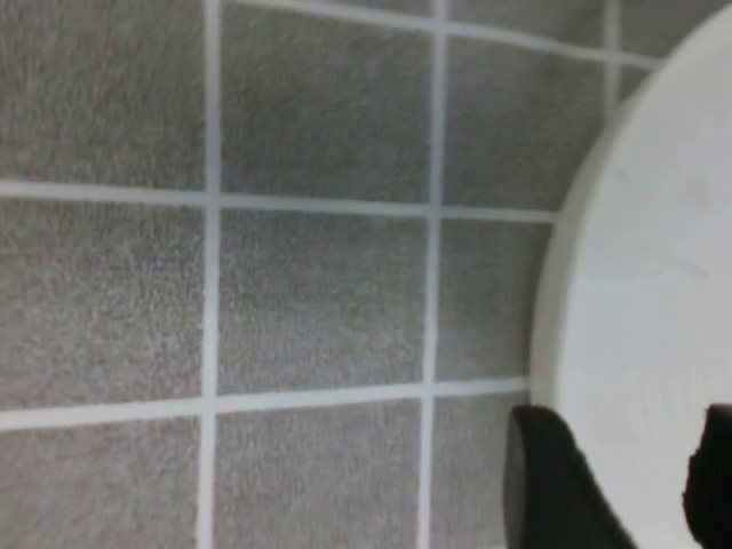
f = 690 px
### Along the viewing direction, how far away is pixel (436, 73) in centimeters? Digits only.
16.4

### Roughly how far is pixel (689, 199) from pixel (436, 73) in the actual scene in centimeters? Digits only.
8.2

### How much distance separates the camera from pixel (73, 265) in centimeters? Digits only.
13.3

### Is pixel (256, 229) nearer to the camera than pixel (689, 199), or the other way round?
pixel (256, 229)

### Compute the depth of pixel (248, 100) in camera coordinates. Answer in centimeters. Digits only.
14.6

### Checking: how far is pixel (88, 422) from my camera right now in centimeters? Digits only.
13.3

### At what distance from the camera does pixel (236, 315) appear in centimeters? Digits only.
14.5

